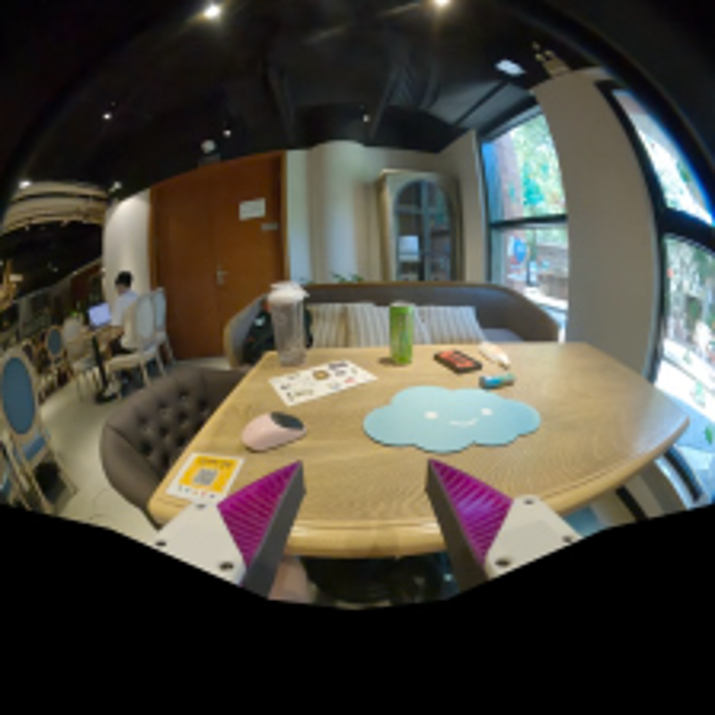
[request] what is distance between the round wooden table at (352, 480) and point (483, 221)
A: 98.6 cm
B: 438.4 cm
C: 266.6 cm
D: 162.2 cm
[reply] C
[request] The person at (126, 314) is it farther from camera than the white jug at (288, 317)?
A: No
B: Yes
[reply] B
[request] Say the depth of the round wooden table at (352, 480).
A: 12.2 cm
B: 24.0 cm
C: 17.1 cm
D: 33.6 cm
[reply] D
